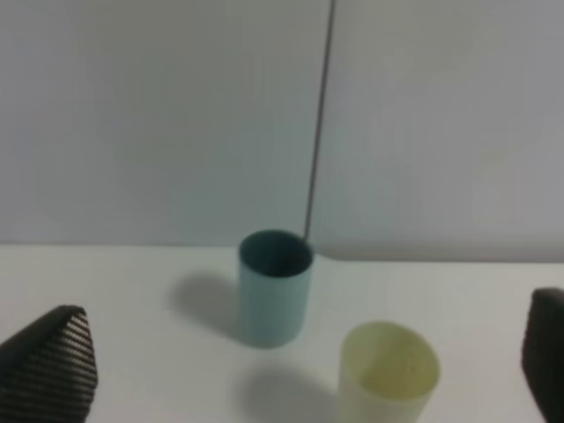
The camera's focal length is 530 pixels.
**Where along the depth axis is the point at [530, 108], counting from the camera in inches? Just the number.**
22.0

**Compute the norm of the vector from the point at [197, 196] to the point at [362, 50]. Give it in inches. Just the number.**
9.0

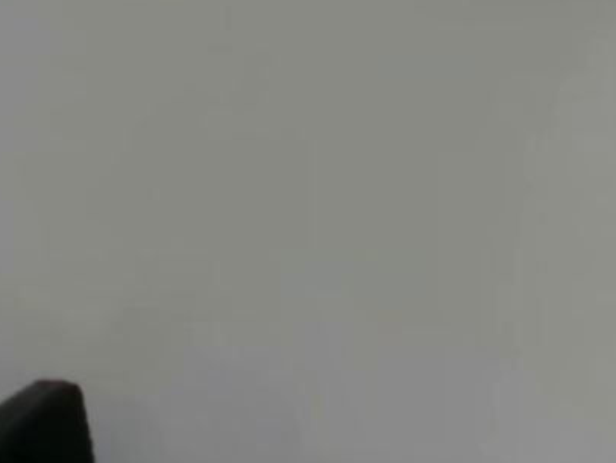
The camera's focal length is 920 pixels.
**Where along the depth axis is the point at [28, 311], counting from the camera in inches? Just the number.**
13.9

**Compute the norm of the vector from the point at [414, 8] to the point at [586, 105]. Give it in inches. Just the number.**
4.0

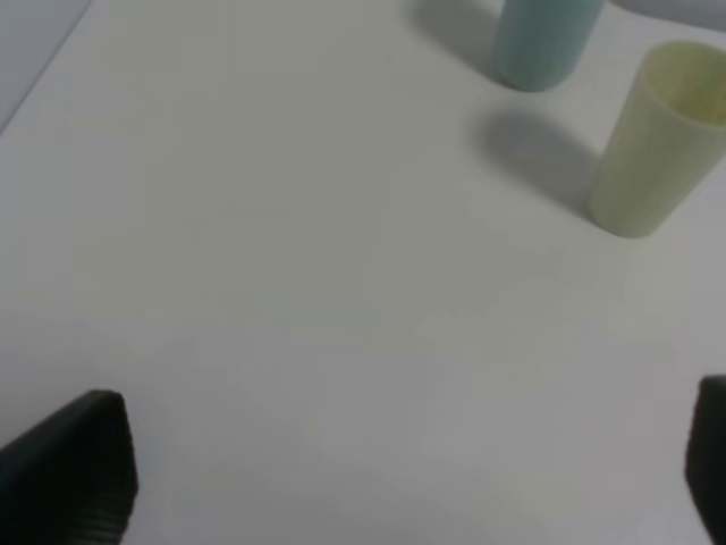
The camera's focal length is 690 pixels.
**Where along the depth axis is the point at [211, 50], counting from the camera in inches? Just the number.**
19.9

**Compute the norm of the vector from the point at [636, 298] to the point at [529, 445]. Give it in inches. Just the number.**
4.8

